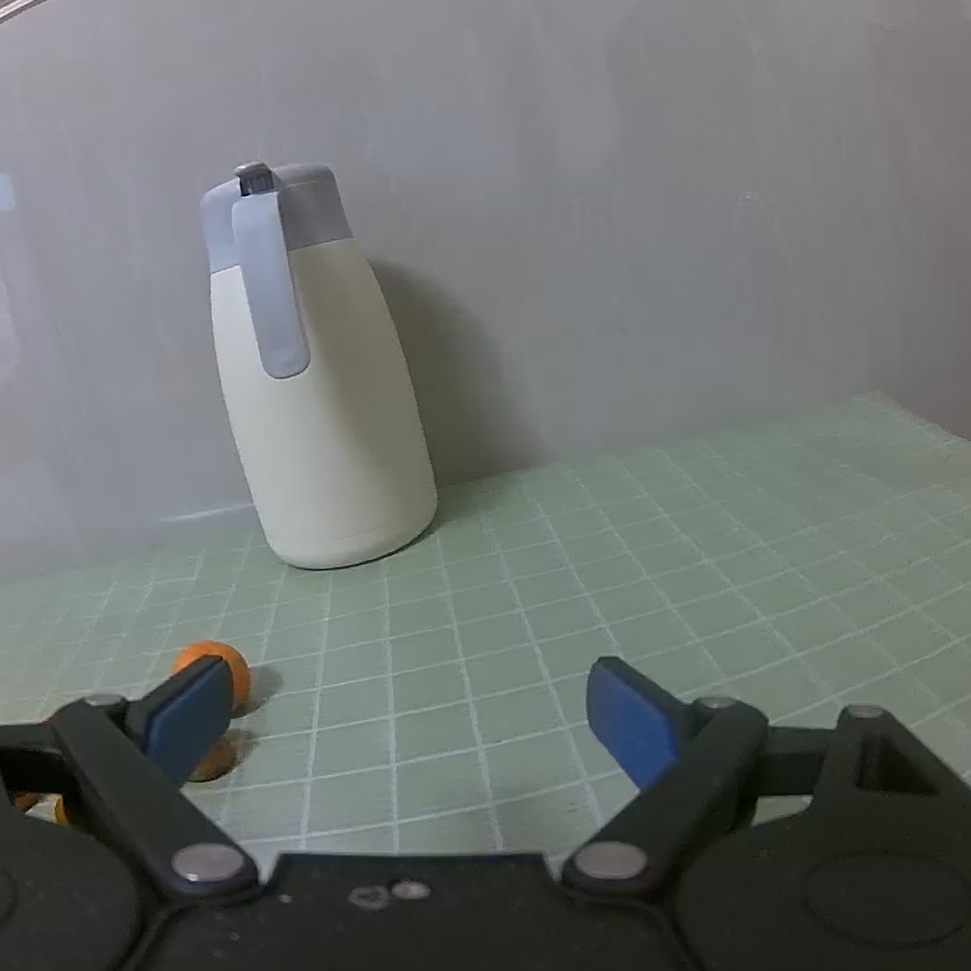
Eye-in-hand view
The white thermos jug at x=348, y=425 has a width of 4.6 inches.
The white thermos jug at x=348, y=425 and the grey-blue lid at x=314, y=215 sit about 5.2 inches from each other.
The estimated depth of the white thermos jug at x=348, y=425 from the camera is 16.3 inches.
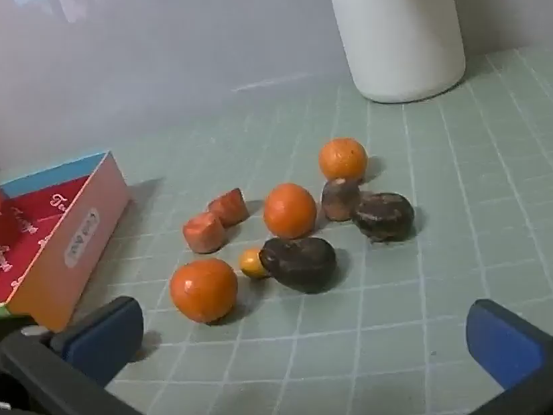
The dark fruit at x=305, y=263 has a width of 1.2 inches.
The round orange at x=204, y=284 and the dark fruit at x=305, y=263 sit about 2.4 inches from each other.
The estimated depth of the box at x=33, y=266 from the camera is 12.6 inches.
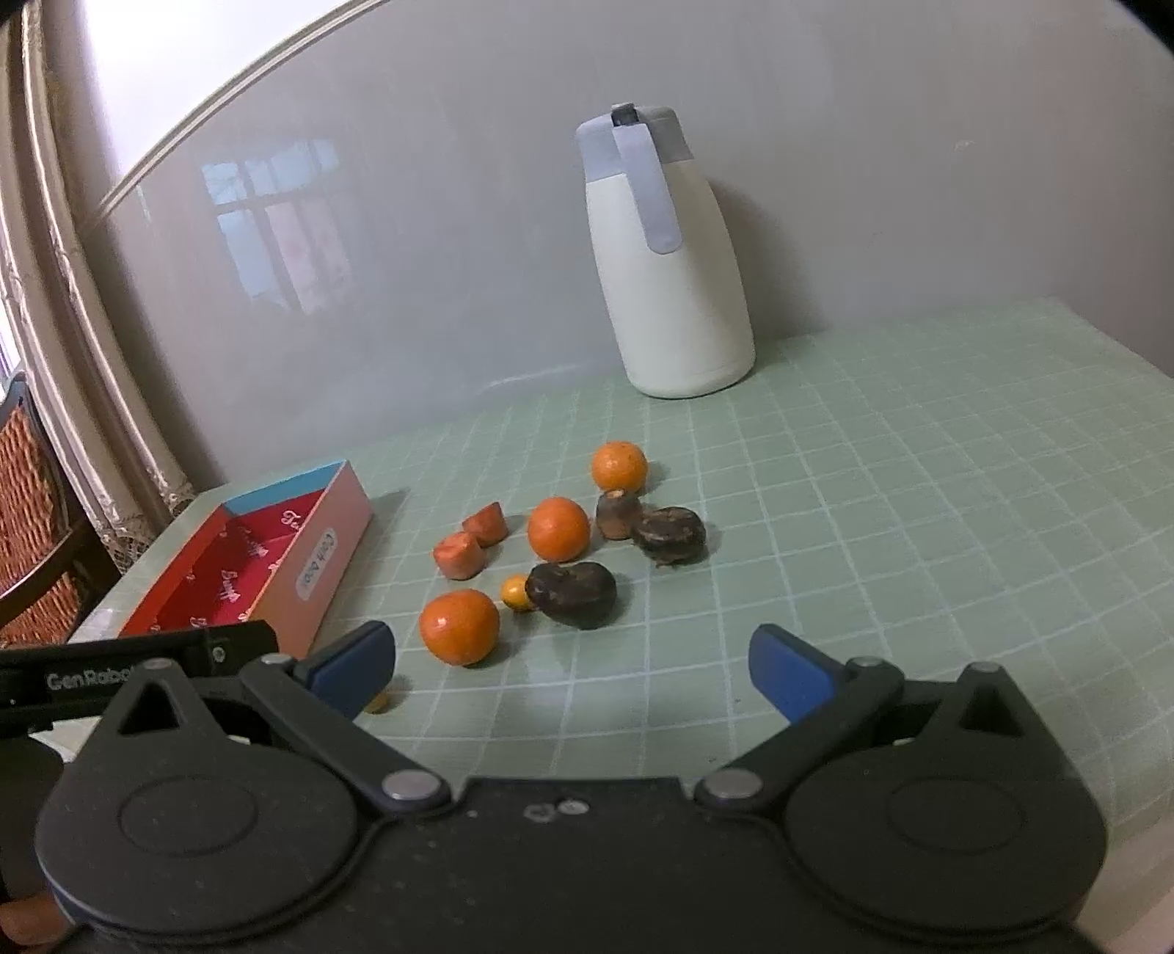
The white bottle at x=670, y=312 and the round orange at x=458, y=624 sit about 12.2 inches from each other.
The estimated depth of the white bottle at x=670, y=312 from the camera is 17.0 inches.
